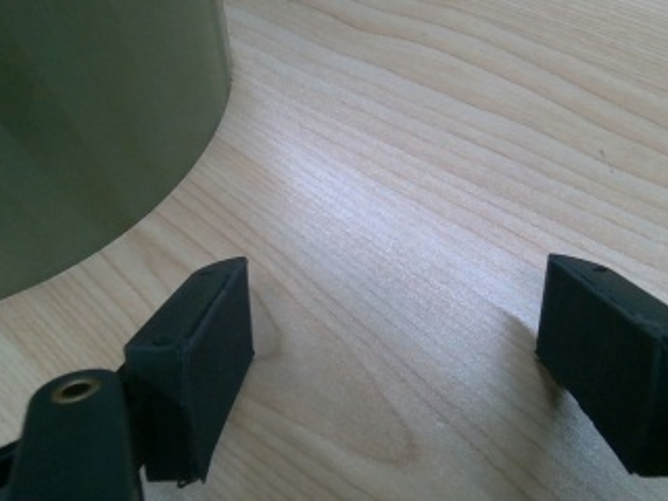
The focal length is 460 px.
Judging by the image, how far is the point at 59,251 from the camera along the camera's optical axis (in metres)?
0.11

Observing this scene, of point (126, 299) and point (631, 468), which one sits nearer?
point (631, 468)

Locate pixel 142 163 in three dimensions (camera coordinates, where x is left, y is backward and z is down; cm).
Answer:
(4.8, -11.7, -2.2)

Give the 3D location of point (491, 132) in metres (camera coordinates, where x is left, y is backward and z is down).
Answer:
(-0.049, -0.138, -0.036)

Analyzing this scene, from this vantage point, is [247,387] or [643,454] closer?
[643,454]

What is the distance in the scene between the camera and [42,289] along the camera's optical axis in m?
0.12

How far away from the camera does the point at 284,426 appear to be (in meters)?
0.10

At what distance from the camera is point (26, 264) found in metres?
0.11

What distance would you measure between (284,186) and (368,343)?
0.05m

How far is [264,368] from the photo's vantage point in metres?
0.10

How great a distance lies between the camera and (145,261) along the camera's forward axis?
0.12 m

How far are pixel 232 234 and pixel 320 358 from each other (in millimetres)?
42

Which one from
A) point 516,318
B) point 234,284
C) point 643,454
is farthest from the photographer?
point 516,318

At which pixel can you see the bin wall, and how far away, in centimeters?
(40, 136), 9.2 centimeters

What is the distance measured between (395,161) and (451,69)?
0.05 metres

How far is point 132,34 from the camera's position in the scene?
97mm

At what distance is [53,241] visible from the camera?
111mm

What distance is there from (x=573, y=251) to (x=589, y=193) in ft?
0.07
